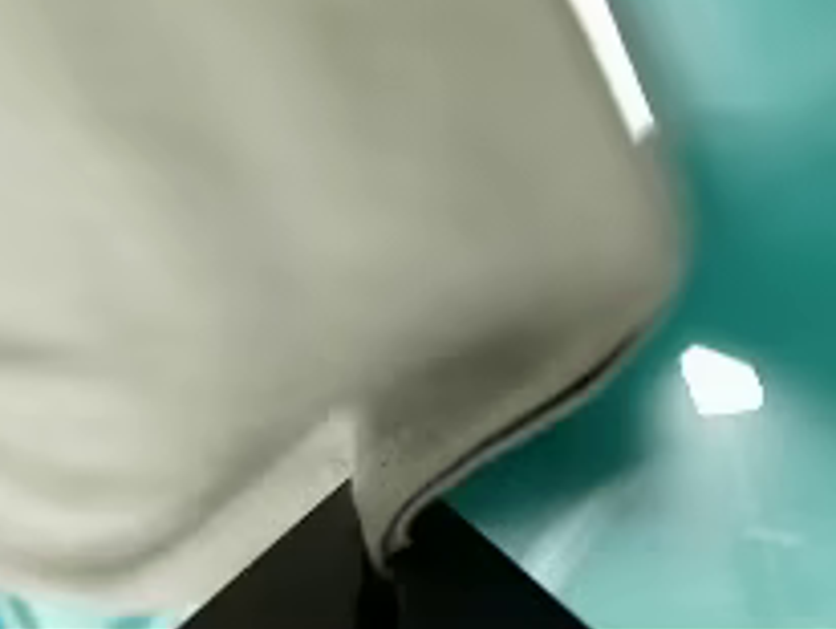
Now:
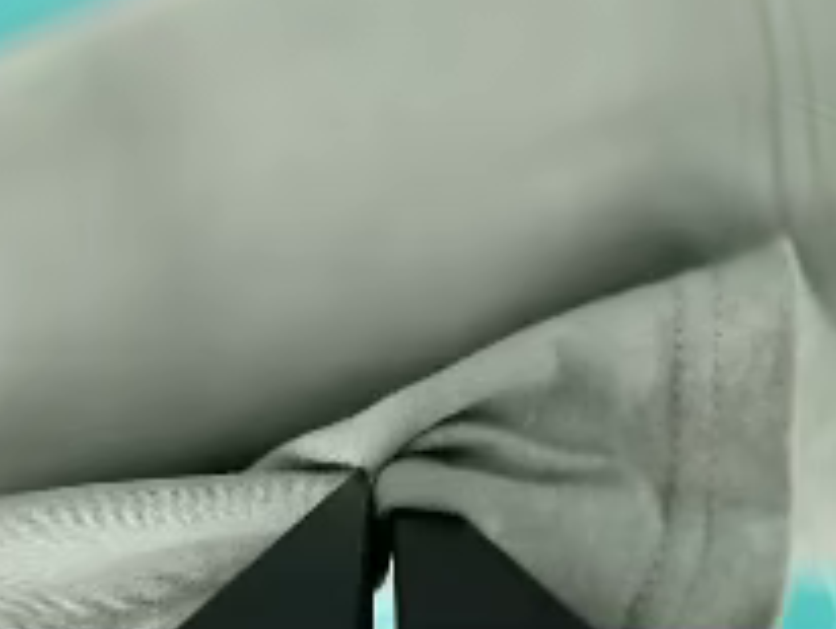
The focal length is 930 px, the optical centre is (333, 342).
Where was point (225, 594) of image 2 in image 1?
on the gripper
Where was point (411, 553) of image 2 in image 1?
on the gripper
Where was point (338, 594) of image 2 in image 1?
on the gripper
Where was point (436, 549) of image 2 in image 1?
on the gripper
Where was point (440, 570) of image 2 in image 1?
on the gripper
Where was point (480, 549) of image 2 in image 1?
on the gripper
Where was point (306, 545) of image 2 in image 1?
on the gripper
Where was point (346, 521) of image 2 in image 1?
on the gripper
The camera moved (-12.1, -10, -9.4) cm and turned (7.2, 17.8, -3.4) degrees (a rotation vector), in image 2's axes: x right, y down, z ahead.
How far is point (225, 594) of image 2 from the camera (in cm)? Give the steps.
Same point in image 1: it moves with the camera, so can't triangulate
Depth by eye ≈ 11.7 cm
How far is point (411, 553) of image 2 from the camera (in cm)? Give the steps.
Same point in image 1: it moves with the camera, so can't triangulate
Depth by eye ≈ 12.9 cm
